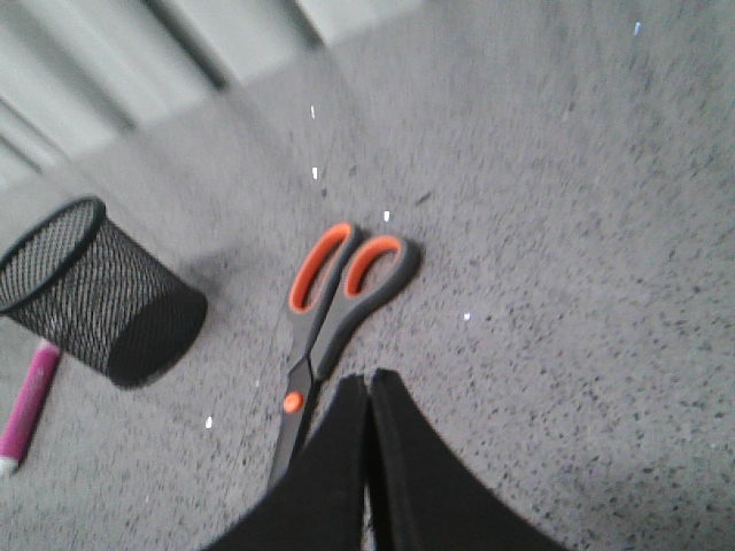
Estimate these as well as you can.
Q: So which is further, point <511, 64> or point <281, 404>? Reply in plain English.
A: The more distant is point <511, 64>.
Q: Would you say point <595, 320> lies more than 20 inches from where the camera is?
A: no
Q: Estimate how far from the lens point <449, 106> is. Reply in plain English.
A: Somewhere near 15.6 inches.
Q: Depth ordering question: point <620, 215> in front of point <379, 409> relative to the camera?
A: no
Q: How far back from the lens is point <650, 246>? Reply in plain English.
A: The depth is 9.6 inches.
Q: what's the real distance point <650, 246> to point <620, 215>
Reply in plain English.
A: 0.9 inches or so.
